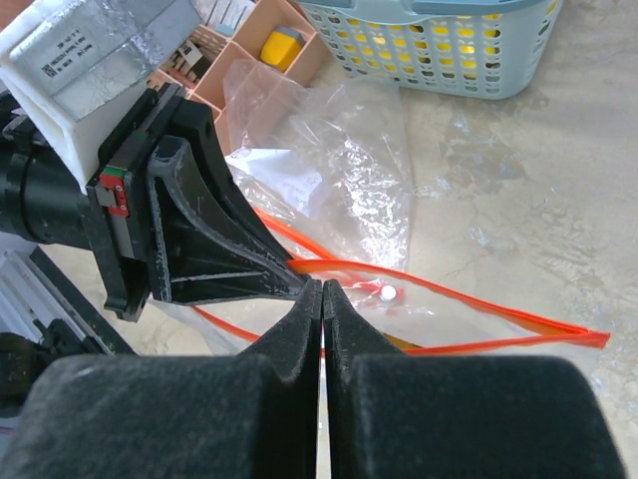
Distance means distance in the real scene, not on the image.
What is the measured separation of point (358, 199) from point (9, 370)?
1.463 ft

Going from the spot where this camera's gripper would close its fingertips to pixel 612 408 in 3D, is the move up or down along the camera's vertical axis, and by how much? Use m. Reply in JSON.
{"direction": "down", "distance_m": 0.124}

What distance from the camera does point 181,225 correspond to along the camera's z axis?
18.5 centimetres

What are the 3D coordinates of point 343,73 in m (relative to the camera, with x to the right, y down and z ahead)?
(0.023, -0.227, 0.516)

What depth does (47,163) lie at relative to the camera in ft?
0.54

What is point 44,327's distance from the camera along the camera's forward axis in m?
0.61

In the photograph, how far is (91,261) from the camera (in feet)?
2.01

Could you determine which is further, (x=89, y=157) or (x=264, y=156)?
(x=264, y=156)

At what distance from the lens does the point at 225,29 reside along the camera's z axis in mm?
558

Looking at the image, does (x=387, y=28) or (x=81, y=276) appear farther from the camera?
(x=81, y=276)

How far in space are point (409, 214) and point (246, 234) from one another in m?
0.27

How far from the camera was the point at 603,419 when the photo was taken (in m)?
0.03

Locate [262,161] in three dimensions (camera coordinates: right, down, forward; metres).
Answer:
(-0.063, -0.084, 0.392)

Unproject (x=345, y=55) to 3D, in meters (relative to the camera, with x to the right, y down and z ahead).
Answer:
(0.023, -0.220, 0.453)

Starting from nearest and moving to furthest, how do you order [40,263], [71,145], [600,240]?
[71,145], [600,240], [40,263]

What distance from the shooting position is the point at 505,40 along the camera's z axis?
329mm

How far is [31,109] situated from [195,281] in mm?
117

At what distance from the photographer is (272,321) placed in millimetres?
469

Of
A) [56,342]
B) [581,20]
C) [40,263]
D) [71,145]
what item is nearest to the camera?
[71,145]

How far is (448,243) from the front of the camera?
41.4 centimetres

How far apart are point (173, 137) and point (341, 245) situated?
0.31 meters

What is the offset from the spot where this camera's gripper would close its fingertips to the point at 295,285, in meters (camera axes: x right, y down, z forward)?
(-0.016, 0.008, 0.076)

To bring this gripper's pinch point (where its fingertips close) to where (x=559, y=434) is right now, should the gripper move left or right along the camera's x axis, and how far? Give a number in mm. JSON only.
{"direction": "right", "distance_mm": 19}

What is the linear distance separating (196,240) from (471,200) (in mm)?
315

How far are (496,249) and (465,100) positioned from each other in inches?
7.04

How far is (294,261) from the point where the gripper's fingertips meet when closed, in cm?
7.7

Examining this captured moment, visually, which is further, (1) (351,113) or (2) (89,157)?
(1) (351,113)
